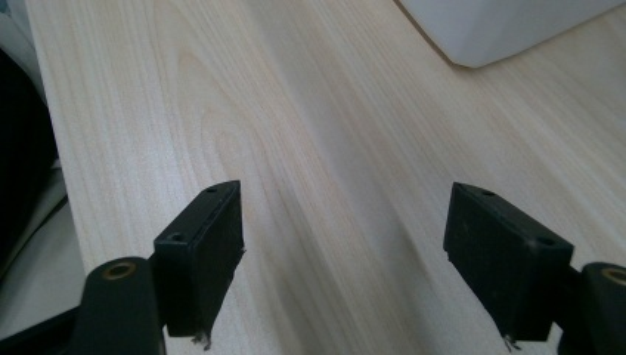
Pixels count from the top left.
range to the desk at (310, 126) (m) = 0.144
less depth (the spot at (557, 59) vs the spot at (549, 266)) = spot at (549, 266)
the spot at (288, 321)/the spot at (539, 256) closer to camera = spot at (539, 256)
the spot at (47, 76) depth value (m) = 0.158
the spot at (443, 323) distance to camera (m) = 0.116
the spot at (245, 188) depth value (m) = 0.136
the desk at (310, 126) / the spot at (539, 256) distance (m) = 0.101
